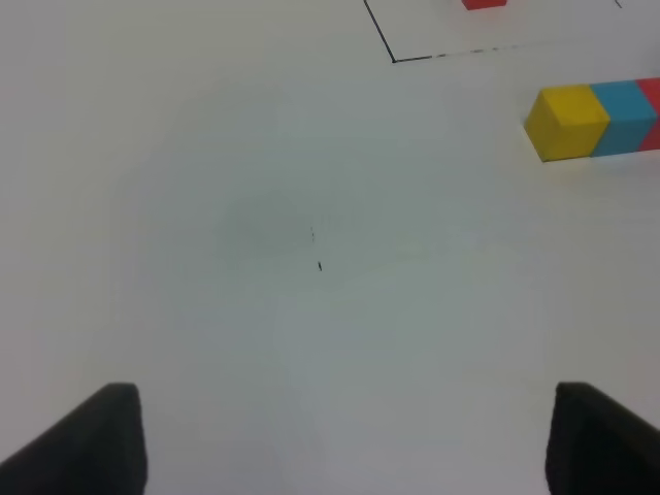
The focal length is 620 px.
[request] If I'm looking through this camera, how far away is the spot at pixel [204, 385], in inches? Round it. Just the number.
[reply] 14
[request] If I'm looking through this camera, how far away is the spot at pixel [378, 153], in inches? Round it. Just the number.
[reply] 19
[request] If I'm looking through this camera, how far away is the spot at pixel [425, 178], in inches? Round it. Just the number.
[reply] 18
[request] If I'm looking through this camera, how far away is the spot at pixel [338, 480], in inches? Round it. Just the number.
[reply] 13
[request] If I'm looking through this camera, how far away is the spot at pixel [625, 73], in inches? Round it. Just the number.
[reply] 21
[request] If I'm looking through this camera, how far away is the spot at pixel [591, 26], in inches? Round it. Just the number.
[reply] 23
